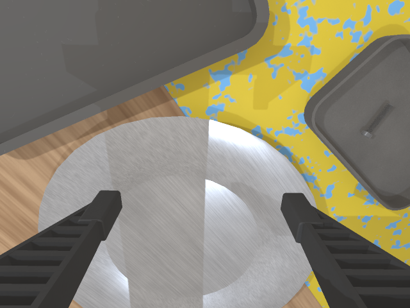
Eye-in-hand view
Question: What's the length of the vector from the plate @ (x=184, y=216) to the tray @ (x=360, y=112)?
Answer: 17.3 cm

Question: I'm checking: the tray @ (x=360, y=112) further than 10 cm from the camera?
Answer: yes

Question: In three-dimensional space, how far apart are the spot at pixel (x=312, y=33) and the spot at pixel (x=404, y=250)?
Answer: 24.0 cm

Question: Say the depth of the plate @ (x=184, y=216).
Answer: 23.1 cm

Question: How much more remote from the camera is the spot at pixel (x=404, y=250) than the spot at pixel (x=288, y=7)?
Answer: 8.4 cm

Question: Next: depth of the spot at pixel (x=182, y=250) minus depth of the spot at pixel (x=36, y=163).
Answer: 3.3 cm

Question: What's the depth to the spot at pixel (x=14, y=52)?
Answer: 17.7 cm

